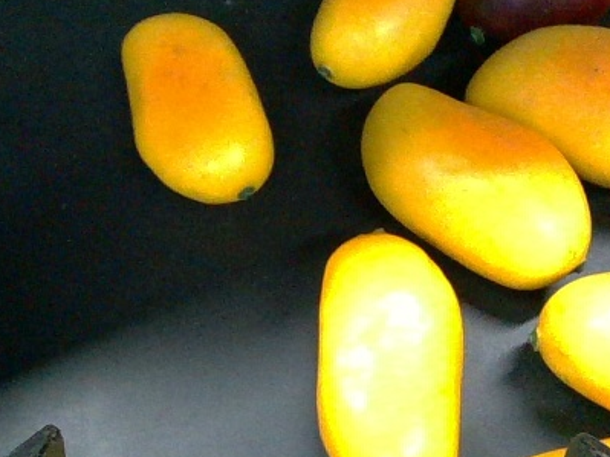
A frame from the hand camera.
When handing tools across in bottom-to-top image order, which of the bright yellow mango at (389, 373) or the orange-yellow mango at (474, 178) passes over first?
The bright yellow mango.
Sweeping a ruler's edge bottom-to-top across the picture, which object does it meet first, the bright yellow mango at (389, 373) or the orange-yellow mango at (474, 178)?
The bright yellow mango.
